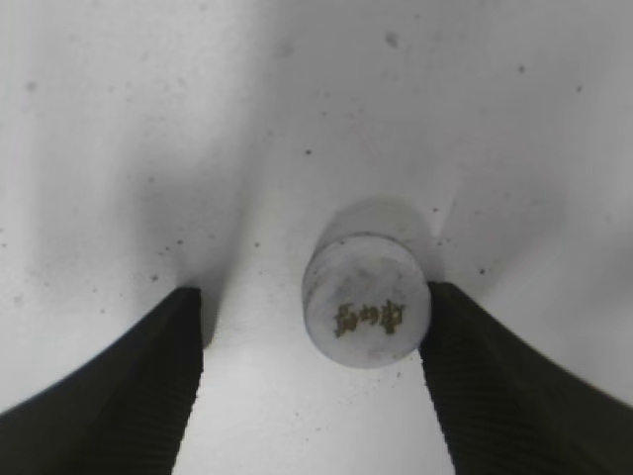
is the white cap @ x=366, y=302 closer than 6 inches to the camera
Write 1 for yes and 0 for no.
1
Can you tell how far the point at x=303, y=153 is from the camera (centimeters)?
It's about 10.5 centimeters away.
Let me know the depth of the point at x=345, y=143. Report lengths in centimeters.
Maybe 10.4 centimeters.
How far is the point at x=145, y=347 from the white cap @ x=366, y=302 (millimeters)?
Straight line: 45 millimeters.
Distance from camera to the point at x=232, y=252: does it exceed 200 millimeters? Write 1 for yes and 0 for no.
0
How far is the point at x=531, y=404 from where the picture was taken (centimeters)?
Looks like 7.1 centimeters.
